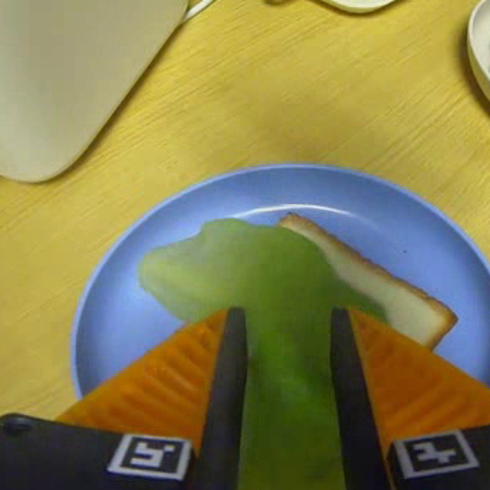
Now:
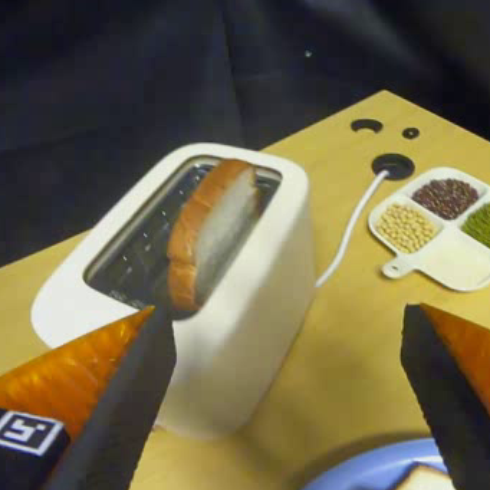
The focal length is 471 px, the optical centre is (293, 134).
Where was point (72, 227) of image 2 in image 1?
hidden
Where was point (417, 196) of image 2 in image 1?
out of view
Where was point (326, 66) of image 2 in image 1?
out of view
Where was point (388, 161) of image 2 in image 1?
out of view
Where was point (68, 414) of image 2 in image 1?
on the gripper
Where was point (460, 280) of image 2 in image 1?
out of view
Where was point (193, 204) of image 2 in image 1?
out of view
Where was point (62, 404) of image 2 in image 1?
on the gripper
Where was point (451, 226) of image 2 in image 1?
out of view
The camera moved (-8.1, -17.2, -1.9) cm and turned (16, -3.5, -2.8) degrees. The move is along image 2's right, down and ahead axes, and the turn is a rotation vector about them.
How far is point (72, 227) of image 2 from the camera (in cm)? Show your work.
Same point in image 1: hidden, so can't triangulate
Depth: about 87.7 cm
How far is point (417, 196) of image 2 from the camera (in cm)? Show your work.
Same point in image 1: out of view, so can't triangulate
Depth: about 51.4 cm
